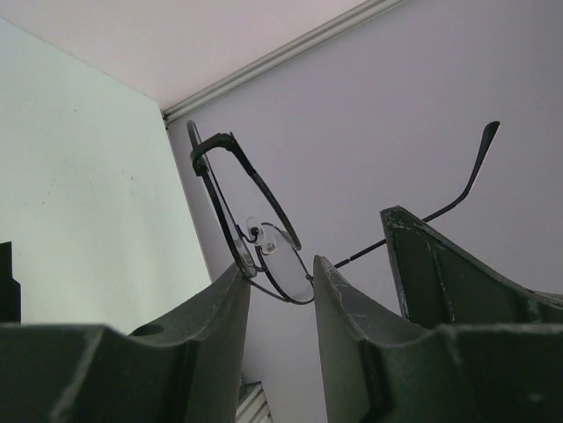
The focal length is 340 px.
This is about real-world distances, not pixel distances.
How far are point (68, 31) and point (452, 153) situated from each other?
0.763 meters

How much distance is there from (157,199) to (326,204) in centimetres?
37.4

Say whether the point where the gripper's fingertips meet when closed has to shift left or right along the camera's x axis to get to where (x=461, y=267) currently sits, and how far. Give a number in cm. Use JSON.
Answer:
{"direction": "right", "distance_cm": 9.4}

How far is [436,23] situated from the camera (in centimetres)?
74.3

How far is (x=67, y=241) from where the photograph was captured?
1.602ft

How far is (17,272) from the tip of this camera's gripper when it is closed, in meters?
0.417

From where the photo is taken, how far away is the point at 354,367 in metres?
0.066

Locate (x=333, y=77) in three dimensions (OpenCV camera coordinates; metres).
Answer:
(0.116, -0.322, 0.807)

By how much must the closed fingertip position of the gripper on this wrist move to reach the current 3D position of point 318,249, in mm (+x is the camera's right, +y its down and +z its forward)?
(80, 65, 652)

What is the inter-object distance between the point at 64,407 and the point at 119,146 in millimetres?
718

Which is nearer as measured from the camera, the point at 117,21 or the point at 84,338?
the point at 84,338

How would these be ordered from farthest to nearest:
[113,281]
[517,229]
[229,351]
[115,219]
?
[517,229] > [115,219] > [113,281] > [229,351]

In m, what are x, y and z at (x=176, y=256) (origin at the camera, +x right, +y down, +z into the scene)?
(-0.224, 0.087, 0.712)

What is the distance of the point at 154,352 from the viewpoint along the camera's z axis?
0.044 meters

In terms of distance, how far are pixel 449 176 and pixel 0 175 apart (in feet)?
2.515

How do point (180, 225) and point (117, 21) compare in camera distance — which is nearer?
point (117, 21)

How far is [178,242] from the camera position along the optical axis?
73.5 cm

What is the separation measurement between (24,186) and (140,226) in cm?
20.9

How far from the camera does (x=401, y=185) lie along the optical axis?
2.464 feet

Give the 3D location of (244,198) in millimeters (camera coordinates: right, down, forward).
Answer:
(-99, -39, 862)

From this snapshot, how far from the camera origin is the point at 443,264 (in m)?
0.181

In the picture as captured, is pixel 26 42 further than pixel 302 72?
No

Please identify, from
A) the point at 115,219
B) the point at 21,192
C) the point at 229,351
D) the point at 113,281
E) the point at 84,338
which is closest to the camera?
the point at 84,338

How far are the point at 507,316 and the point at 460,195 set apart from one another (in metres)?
0.612

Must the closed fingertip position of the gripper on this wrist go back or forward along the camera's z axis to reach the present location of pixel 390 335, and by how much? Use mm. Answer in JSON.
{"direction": "back", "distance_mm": 83}

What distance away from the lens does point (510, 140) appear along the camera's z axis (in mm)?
691

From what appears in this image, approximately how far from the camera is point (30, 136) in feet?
1.616
